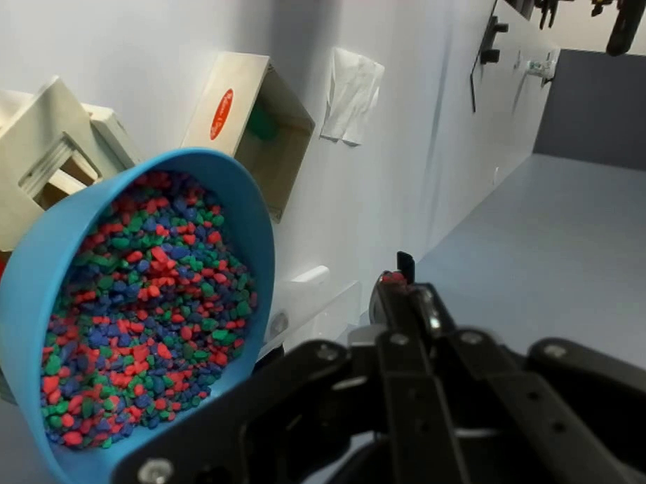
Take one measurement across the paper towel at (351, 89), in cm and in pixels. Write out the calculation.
Physical size: about 13.6 cm
Edges: (339, 142), (360, 54)
Size in pixels = sqrt((360 - 339)^2 + (142 - 54)^2) = 90 px
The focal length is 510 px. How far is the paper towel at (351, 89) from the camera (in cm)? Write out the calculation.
Distance = focal length * physical size / size in pixels = 510 * 13.6 / 90 = 77.1 cm
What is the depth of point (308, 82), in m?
0.691
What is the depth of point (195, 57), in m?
0.492
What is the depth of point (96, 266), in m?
0.229
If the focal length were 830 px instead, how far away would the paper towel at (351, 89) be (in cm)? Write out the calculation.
Distance = focal length * physical size / size in pixels = 830 * 13.6 / 90 = 125.4 cm
